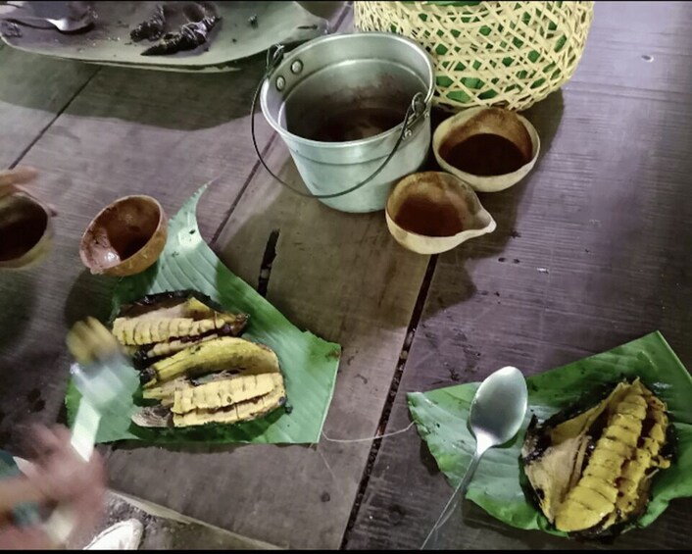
Question: Taking the metal spoon seen at x=489, y=425 as the reference, how far behind it is the spot at x=47, y=137 in depth (inches)?
Answer: 11.5 in.

Question: what is distance of the bowl of chocolate sauce seen at x=435, y=213 to the camera
[inches]
Answer: 41.4 in.

Question: Distance from camera to the spot at x=106, y=469: does it exceed 20 in? (yes/no)
Answer: Yes.

Question: Guess how far the banana leaf plate seen at x=261, y=327 is from the lens. [inches]
Answer: 40.1 in.

